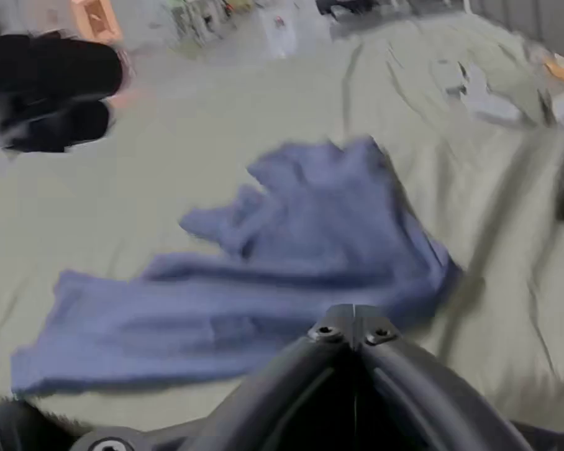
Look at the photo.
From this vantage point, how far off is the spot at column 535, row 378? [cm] ~21.1cm
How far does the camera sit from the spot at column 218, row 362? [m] ~0.313m
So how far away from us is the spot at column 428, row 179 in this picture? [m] ~0.411m
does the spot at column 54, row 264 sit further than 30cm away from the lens yes
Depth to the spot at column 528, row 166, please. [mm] ~356mm
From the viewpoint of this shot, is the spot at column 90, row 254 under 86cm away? yes
